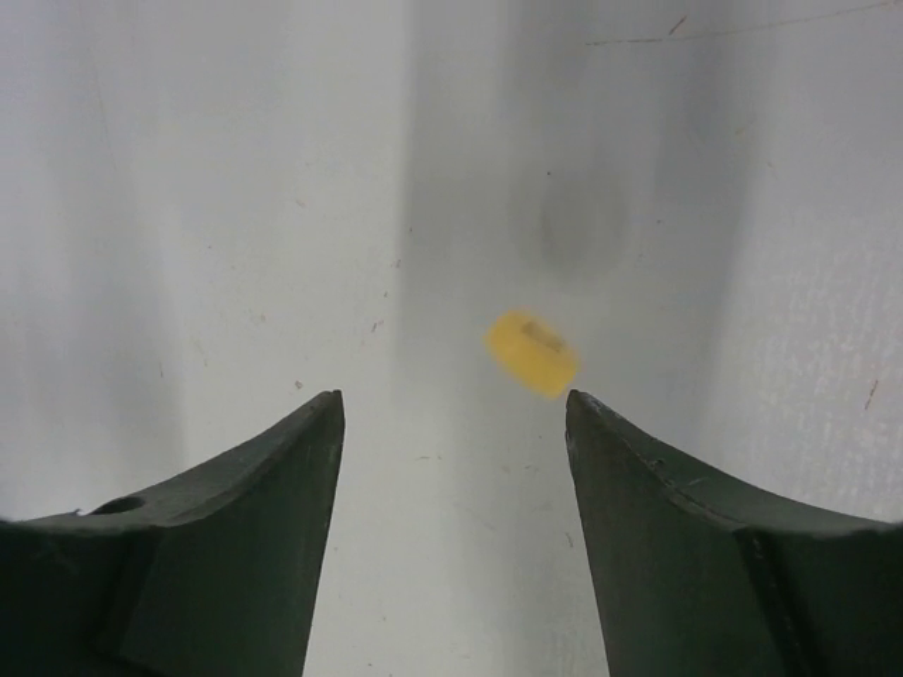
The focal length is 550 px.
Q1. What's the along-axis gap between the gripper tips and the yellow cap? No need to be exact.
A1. 5cm

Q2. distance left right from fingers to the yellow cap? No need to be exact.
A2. 3cm to the right

